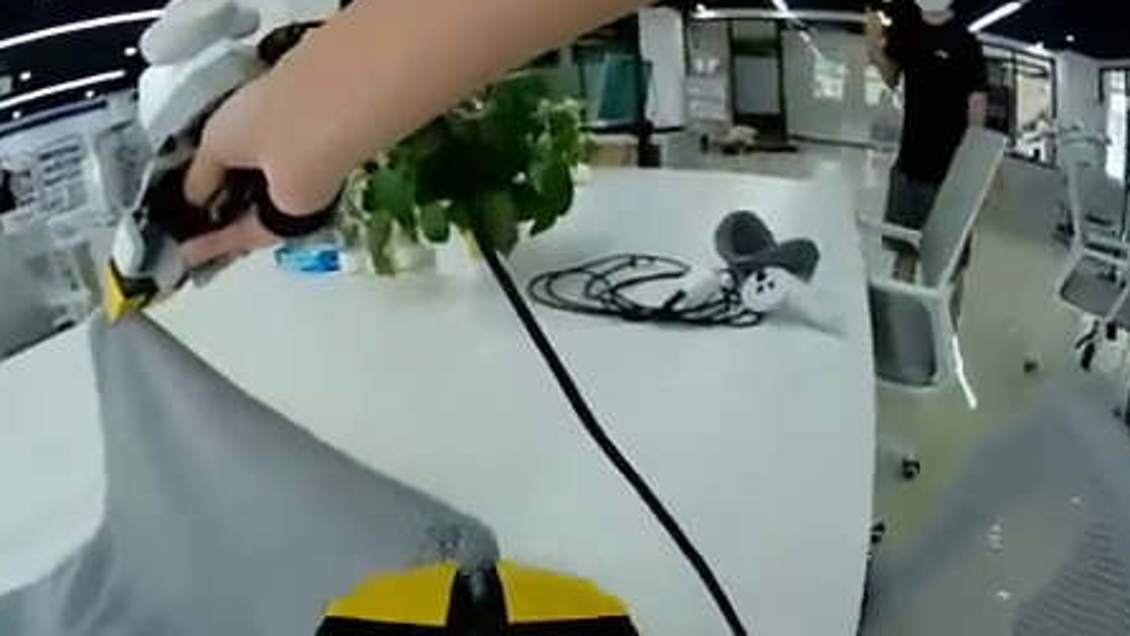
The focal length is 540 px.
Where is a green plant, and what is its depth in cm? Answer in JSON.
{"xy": [492, 165], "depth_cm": 67.5}
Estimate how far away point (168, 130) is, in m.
0.205
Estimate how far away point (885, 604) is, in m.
0.225
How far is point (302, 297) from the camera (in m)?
0.806
